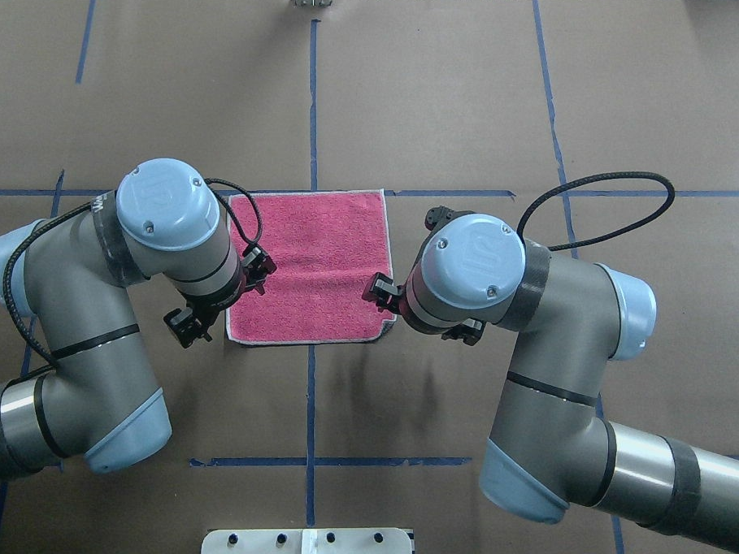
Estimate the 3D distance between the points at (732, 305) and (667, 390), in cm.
17.4
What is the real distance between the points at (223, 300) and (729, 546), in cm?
50.4
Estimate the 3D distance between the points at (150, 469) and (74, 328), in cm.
36.0
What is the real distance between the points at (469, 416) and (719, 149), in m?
0.617
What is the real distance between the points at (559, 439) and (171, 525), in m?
0.509
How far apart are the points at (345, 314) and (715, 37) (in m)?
0.844
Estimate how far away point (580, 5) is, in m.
1.030
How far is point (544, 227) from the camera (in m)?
0.880
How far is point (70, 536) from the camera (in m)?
0.720
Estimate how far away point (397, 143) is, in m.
0.931
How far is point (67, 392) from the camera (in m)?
0.469
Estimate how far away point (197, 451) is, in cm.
76.1
